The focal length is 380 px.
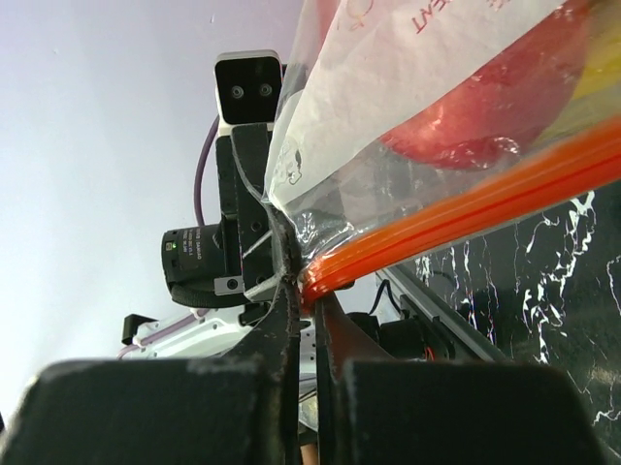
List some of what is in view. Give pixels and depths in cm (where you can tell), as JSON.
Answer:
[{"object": "orange-red zip strip", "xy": [456, 218], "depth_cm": 9.3}, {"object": "red round fruit", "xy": [475, 108]}]

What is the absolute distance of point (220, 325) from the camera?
375mm

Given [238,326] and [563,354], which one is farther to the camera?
[238,326]

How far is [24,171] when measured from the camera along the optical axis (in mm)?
760

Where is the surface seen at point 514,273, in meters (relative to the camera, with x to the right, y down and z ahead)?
(0.180, 0.033, 0.339)

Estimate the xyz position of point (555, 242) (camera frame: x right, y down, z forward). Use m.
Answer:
(0.180, 0.004, 0.280)

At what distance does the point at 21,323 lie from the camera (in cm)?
83.6

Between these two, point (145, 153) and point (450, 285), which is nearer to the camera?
point (450, 285)

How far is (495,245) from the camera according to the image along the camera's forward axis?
36.3cm

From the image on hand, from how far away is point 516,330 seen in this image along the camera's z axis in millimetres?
350

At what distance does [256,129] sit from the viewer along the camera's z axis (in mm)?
219

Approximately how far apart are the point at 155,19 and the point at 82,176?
0.344 m

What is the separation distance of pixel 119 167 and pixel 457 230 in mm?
823

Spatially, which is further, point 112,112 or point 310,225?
point 112,112

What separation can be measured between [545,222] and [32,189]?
89.9cm

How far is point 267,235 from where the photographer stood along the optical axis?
0.641ft

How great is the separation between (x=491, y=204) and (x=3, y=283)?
102.0cm

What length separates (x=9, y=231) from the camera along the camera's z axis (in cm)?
78.5
